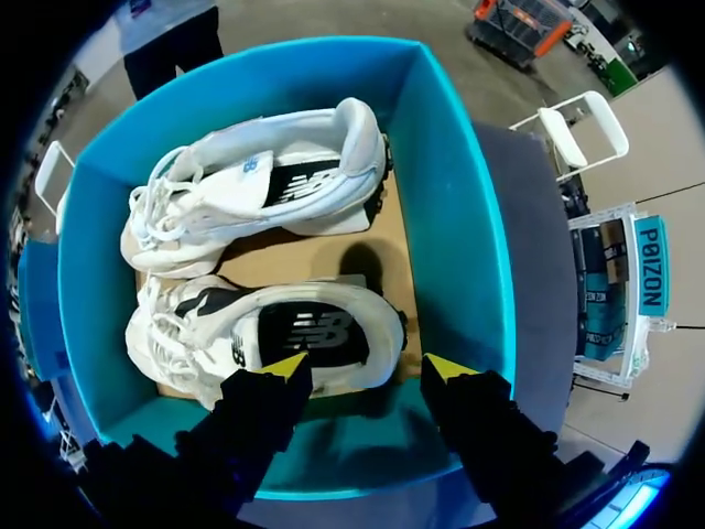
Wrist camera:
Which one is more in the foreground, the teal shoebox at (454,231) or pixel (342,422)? the teal shoebox at (454,231)
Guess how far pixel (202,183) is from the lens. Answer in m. 0.153 m
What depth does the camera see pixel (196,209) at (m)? 0.102 m
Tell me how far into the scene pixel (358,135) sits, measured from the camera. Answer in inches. 4.5 in
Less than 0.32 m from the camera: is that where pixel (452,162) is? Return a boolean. true
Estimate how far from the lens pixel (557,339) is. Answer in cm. 27.0 cm
